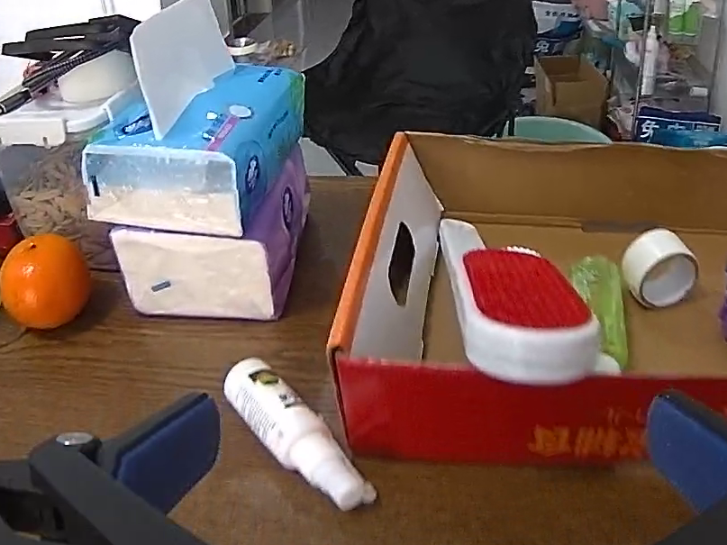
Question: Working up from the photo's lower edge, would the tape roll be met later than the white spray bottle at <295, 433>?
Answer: Yes.

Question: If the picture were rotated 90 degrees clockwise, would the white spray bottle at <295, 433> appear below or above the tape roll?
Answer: Above.

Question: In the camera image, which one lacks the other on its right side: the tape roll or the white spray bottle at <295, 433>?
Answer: The tape roll.

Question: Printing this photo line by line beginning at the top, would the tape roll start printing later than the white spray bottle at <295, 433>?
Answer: No.

